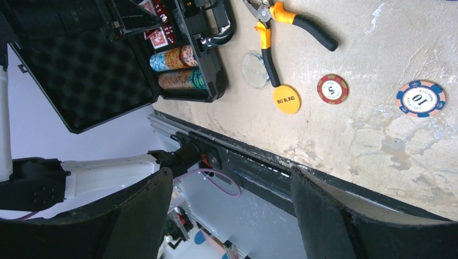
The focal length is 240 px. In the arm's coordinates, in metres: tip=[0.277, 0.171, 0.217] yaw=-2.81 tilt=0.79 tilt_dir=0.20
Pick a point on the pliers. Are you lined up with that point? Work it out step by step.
Pliers: at (266, 12)
Where the gripper would land, going straight down: (363, 70)
Gap right in the picture ≈ -0.131 m
Gap up in the picture ≈ 0.039 m
Picture right, in the arm's axes = (cos(yaw), sin(yaw)) = (cos(-2.81), sin(-2.81)) = (-0.946, -0.326)
Picture up, in the arm's axes = (-sin(yaw), cos(yaw)) = (0.326, -0.946)
Move = gap right * picture right + gap up * picture up = -0.131 * (-0.946, -0.326) + 0.039 * (0.326, -0.946) = (0.137, 0.006) m
Goal = tip + move = (0.277, 0.171) + (0.137, 0.006) = (0.414, 0.177) m
Length of the move = sqrt(0.137^2 + 0.006^2) = 0.137 m
Lined up (within 0.02 m)? 0.137 >= 0.02, so no
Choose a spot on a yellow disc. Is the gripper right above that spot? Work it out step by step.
Yellow disc: at (287, 100)
Where the gripper would land, going straight down: (363, 70)
Gap right in the picture ≈ -0.088 m
Gap up in the picture ≈ -0.080 m
Picture right, in the arm's axes = (cos(yaw), sin(yaw)) = (cos(-2.81), sin(-2.81)) = (-0.946, -0.326)
Picture up, in the arm's axes = (-sin(yaw), cos(yaw)) = (0.326, -0.946)
Move = gap right * picture right + gap up * picture up = -0.088 * (-0.946, -0.326) + (-0.080) * (0.326, -0.946) = (0.057, 0.104) m
Goal = tip + move = (0.277, 0.171) + (0.057, 0.104) = (0.334, 0.275) m
Length of the move = sqrt(0.057^2 + 0.104^2) = 0.119 m
Lined up (within 0.02 m)? 0.119 >= 0.02, so no
